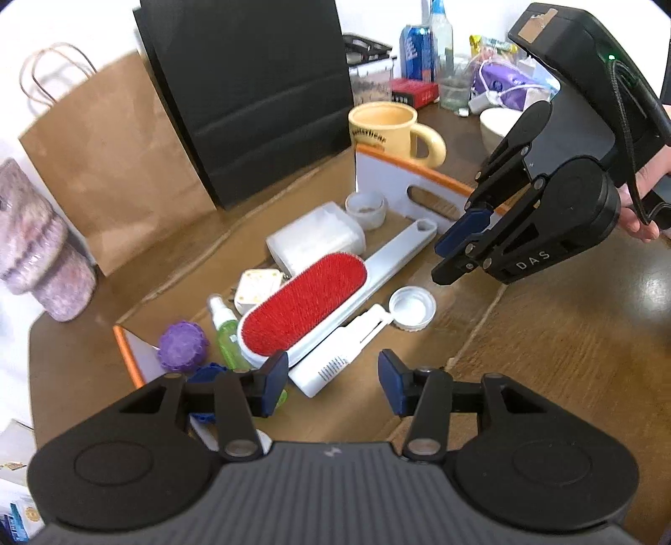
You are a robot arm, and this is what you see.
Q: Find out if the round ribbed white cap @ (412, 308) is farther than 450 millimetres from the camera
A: No.
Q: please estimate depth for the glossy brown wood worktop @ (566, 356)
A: About 223 millimetres.
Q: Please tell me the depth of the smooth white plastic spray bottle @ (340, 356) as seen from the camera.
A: About 237 millimetres.
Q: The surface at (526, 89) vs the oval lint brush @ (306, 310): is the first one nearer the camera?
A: No.
